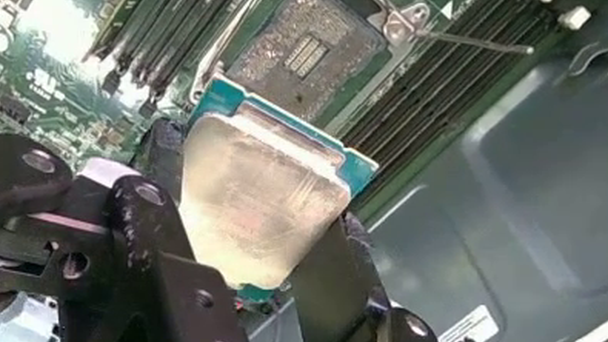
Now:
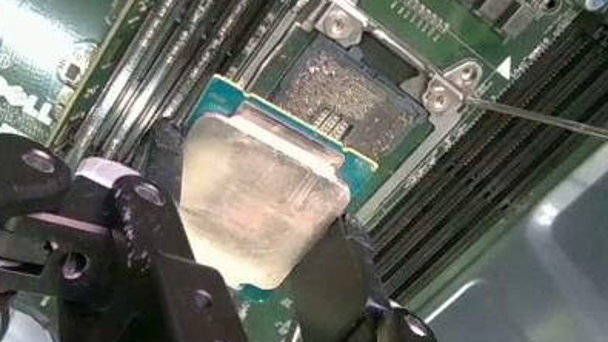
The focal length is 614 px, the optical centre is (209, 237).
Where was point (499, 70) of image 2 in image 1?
[443, 11]
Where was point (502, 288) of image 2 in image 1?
[439, 189]
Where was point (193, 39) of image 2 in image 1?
out of view
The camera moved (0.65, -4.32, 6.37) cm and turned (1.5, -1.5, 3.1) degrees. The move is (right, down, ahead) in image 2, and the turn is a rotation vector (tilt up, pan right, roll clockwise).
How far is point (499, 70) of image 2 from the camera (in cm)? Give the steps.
Match in image 1: (443, 11)
Lens distortion: small
With the camera's turn undone = (443, 11) rotated by (-1.5, 1.5, -3.1) degrees = (447, 14)
Parallax in y = 14 - 70 = -56 px
Pixels from centre = 14 - 237 = -223 px
Depth = (focal length * move down - pixels from centre * move ahead) / parallax = (614 * (-4.32) - (-223) * 6.37) / (-56) = (-2652.48 - (-1420.51)) / (-56) = -1231.97 / (-56) = 22.0 cm
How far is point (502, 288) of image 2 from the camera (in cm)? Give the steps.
Match in image 1: (439, 189)
Lens distortion: small
With the camera's turn undone = (439, 189) rotated by (-1.5, 1.5, -3.1) degrees = (454, 192)
Parallax in y = 192 - 288 = -96 px
Pixels from centre = 192 - 237 = -45 px
Depth = (focal length * move down - pixels from centre * move ahead) / parallax = (614 * (-4.32) - (-45) * 6.37) / (-96) = (-2652.48 - (-286.65)) / (-96) = -2365.83 / (-96) = 24.6 cm
